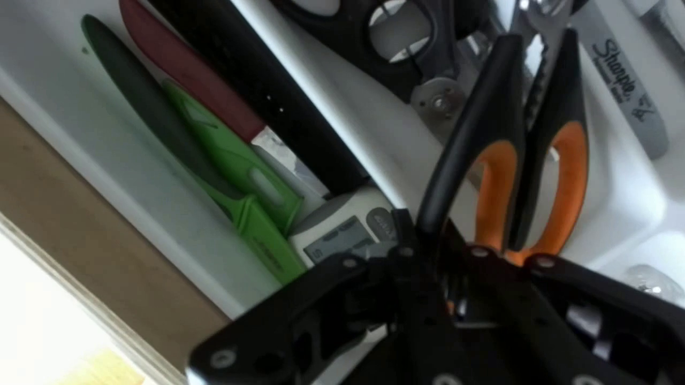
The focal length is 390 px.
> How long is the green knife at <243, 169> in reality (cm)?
9 cm.
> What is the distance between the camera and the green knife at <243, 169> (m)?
The camera is 0.20 m from the green knife at <243, 169>.
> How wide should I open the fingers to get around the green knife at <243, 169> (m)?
0.02 m, roughly.
